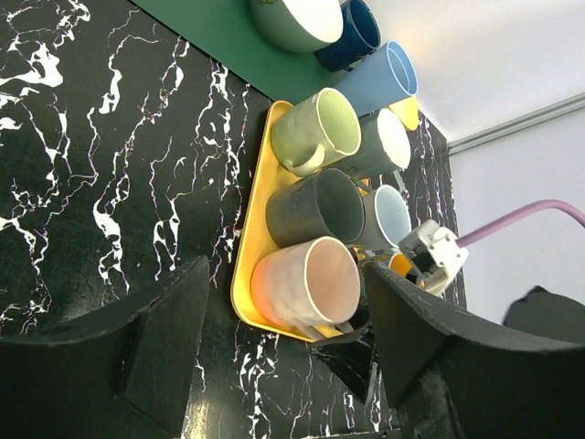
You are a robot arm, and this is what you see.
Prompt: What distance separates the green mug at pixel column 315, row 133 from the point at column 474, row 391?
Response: 375 mm.

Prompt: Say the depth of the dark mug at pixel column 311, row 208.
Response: 374 mm.

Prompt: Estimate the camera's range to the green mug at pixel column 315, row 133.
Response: 412 mm.

